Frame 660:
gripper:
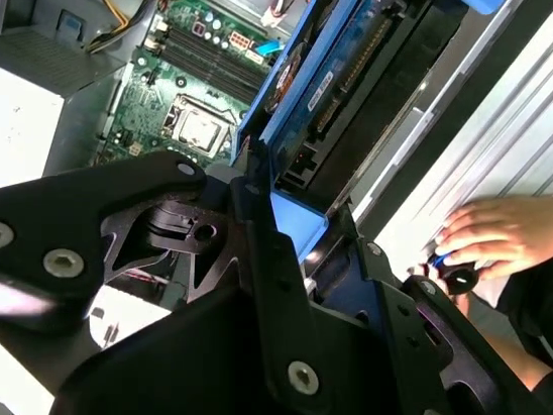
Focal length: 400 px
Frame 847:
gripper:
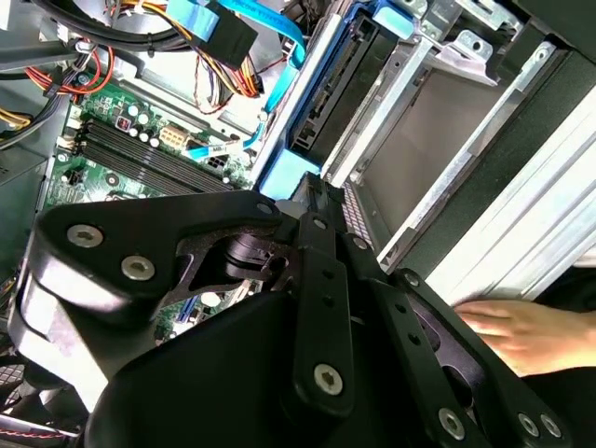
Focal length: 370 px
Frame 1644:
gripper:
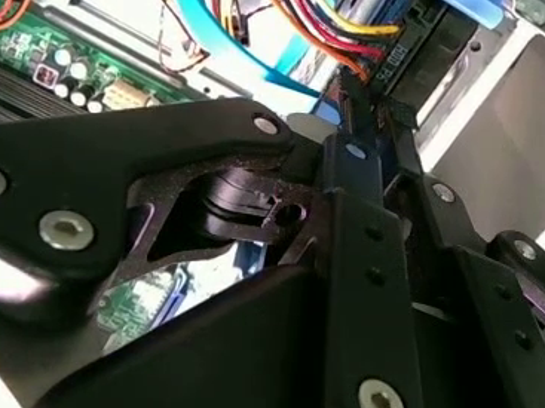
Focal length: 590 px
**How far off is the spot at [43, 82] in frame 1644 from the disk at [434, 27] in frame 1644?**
Approximately 22.8 centimetres.

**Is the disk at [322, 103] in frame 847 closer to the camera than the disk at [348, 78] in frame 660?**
No.

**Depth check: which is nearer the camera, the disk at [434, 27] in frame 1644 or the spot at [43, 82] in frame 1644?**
The disk at [434, 27] in frame 1644.

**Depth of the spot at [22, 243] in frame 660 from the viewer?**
Approximately 6.4 centimetres.

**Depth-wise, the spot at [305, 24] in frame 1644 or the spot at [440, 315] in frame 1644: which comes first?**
The spot at [440, 315] in frame 1644.

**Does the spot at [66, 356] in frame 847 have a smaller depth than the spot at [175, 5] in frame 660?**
Yes.

